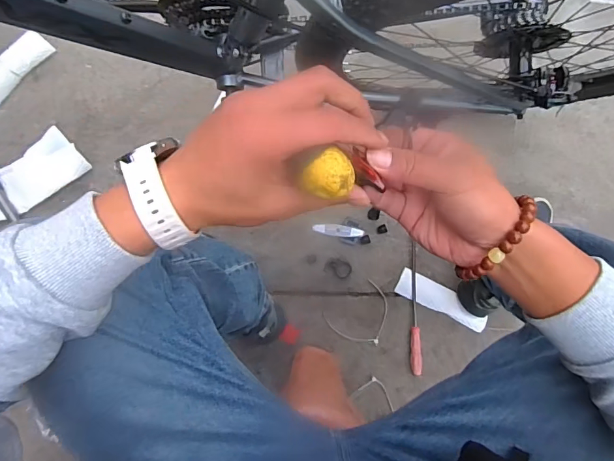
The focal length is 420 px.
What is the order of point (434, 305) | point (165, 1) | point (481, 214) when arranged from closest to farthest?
point (481, 214) → point (165, 1) → point (434, 305)

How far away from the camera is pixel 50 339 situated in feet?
1.018

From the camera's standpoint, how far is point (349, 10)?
1.372ft

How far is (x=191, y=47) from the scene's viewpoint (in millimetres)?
548

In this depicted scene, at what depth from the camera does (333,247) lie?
897mm

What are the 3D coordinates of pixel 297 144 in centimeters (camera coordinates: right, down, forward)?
(-0.5, -5.3, 26.2)

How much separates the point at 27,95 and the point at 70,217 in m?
0.817

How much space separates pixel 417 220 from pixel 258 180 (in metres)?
0.141

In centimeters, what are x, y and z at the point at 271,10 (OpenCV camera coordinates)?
(-3.3, -20.9, 40.7)

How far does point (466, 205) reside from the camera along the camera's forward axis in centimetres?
29.0

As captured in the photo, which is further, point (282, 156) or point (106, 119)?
point (106, 119)

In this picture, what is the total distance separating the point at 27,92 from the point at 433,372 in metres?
1.043

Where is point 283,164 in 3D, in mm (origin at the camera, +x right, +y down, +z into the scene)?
(-14, -41, 267)

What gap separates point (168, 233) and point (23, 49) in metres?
0.882

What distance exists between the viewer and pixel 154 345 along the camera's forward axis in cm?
42.4

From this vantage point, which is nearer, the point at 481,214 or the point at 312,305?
the point at 481,214

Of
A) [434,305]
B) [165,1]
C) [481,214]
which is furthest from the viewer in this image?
[434,305]

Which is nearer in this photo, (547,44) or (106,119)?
(547,44)

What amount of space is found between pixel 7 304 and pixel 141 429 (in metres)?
0.203

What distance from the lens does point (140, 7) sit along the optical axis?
1.966 feet

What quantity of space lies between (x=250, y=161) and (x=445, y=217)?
147 mm

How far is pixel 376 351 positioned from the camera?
0.897 meters

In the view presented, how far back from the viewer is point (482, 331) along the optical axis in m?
0.873
